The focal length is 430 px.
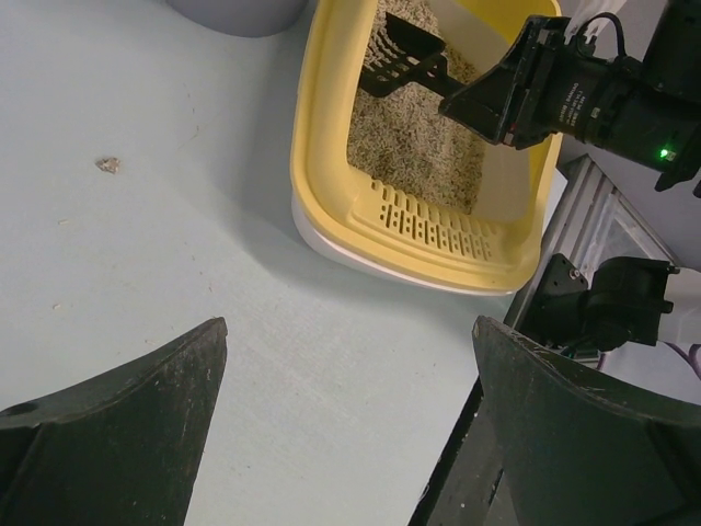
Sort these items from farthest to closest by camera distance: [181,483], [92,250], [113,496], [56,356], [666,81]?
1. [92,250]
2. [56,356]
3. [666,81]
4. [181,483]
5. [113,496]

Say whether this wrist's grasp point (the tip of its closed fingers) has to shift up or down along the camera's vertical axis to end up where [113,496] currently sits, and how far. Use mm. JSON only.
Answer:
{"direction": "down", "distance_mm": 25}

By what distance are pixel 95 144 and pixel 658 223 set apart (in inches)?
31.62

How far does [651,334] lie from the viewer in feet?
1.347

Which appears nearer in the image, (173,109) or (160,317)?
(160,317)

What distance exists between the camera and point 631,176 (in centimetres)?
67.4

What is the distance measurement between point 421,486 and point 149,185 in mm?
379

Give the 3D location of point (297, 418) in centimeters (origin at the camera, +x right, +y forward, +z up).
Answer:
(-5.1, 37.9, -13.5)

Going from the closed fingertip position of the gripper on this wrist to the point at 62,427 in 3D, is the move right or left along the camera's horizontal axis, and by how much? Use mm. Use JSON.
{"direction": "left", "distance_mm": 43}

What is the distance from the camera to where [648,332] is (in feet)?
1.347

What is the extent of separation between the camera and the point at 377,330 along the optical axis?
437mm

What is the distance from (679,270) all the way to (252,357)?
0.418 metres

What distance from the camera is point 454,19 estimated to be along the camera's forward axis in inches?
20.30

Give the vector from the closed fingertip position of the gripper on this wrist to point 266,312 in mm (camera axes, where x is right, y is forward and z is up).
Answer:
(-78, 240, -24)

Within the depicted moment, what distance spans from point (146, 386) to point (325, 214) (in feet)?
0.857

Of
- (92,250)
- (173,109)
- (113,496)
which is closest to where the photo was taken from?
(113,496)

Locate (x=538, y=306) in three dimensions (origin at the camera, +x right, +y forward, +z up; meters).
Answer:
(0.229, 0.530, -0.049)

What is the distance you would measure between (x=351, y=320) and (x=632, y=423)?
368 mm

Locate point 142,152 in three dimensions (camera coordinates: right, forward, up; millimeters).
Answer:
(-186, 374, 100)

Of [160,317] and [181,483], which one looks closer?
[181,483]

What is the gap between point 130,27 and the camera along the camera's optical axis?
39.6cm

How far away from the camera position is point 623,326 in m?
0.423

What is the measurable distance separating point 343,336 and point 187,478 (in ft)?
1.009

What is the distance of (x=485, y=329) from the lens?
0.435 feet

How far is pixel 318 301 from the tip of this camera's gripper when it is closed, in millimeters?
268

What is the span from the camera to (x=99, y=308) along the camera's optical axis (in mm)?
331

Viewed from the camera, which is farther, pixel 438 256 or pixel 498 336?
pixel 438 256
